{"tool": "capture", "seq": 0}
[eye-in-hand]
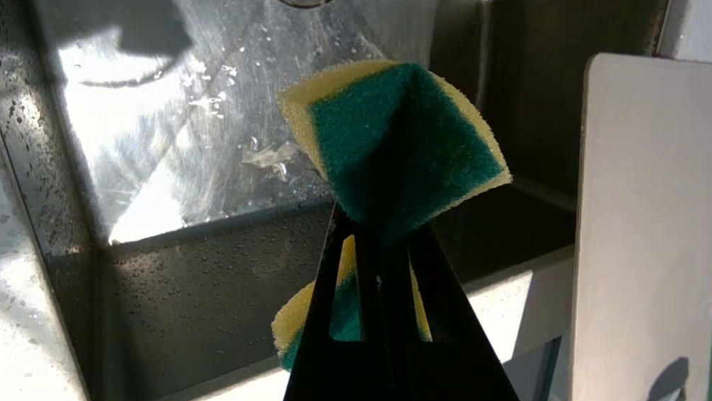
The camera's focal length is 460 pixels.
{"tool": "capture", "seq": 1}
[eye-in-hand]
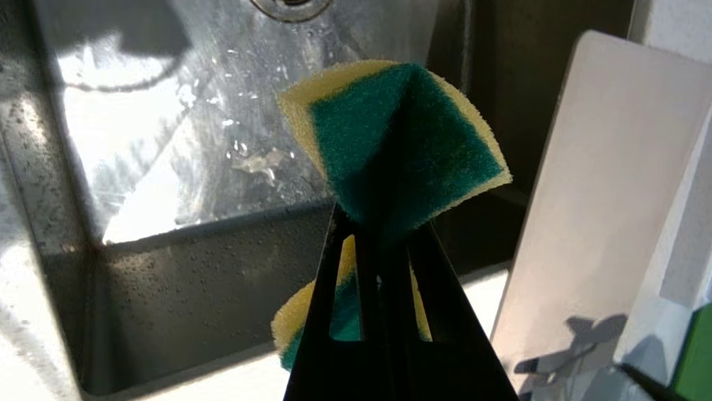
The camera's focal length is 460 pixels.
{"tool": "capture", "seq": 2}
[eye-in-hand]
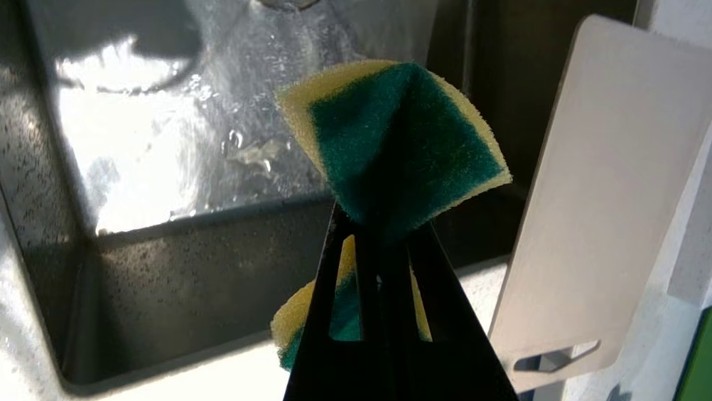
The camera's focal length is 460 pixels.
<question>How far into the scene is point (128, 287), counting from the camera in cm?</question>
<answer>39 cm</answer>
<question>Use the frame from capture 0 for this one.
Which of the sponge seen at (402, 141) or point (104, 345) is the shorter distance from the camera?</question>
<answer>The sponge seen at (402, 141)</answer>
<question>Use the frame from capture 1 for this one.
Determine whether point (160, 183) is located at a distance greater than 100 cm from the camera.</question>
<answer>No</answer>
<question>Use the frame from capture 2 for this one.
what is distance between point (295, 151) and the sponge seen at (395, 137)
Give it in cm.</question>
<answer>45 cm</answer>
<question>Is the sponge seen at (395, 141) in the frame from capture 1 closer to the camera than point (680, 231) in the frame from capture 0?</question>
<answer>Yes</answer>
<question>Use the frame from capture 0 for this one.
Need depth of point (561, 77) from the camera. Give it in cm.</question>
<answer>50 cm</answer>
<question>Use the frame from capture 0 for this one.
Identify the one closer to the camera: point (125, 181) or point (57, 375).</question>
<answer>Point (57, 375)</answer>
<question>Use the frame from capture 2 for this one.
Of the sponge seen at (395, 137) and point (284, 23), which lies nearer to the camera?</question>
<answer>The sponge seen at (395, 137)</answer>
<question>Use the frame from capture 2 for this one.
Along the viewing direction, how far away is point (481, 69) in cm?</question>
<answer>58 cm</answer>
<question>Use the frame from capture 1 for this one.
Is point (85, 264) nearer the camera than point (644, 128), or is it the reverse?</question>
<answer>Point (85, 264)</answer>
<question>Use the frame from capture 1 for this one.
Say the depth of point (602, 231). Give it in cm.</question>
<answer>49 cm</answer>
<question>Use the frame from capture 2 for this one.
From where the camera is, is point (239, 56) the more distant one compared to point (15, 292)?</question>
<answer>Yes</answer>
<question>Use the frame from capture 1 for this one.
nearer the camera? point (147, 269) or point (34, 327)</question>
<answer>Point (34, 327)</answer>
